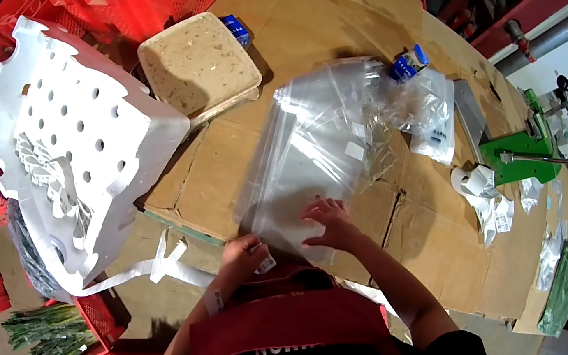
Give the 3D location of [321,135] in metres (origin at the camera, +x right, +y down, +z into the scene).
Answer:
(0.089, -0.101, 0.591)

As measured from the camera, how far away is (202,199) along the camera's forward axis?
53.8 centimetres

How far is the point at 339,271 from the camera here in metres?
0.553

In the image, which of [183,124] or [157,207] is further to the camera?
[157,207]

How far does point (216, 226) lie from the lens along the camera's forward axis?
52.9 cm

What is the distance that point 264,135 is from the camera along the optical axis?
0.578 metres

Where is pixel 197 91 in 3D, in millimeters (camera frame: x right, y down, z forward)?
(-180, -186, 495)

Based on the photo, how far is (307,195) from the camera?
1.889ft

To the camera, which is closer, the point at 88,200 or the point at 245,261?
the point at 245,261

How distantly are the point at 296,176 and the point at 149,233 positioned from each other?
1.139 meters

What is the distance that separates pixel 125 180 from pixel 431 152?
0.706 m

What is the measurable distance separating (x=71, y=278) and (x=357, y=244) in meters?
0.605

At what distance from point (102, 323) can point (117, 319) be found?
130 mm

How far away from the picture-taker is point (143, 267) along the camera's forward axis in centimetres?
62.4

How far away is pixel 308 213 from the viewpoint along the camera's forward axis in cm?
53.2

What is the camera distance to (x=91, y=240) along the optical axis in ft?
1.132

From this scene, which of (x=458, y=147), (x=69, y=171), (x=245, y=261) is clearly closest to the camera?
(x=245, y=261)

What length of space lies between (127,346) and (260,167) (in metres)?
1.568

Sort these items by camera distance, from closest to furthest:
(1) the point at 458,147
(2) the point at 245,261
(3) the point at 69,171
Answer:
(2) the point at 245,261
(3) the point at 69,171
(1) the point at 458,147

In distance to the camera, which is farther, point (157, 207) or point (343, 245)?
point (157, 207)

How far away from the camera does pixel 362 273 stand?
0.556 metres

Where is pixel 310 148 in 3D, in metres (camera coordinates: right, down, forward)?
(0.063, -0.068, 0.597)

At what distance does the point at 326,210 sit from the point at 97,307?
4.793ft
